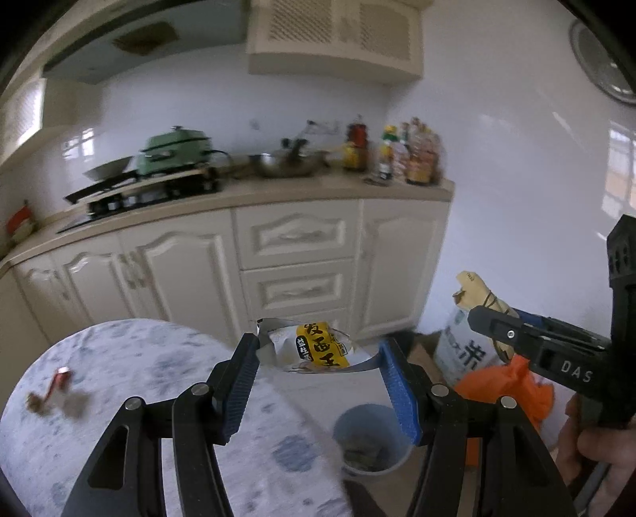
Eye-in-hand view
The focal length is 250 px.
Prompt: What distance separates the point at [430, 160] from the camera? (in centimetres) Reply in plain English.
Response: The point at [430, 160] lies at roughly 86.9 centimetres from the camera.

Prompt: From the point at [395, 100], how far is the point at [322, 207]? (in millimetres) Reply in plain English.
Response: From the point at [395, 100] to the point at [322, 207] it is 828 millimetres.

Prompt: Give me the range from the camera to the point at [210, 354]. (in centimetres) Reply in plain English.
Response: The estimated depth of the point at [210, 354] from the camera is 26.0 centimetres.

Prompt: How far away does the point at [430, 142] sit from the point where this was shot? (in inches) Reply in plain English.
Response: The point at [430, 142] is at a depth of 33.7 inches.

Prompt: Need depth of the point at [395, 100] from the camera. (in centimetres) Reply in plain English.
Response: From the lens, the point at [395, 100] is about 105.1 centimetres away.

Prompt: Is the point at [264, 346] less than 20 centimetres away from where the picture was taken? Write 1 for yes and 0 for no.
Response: 1

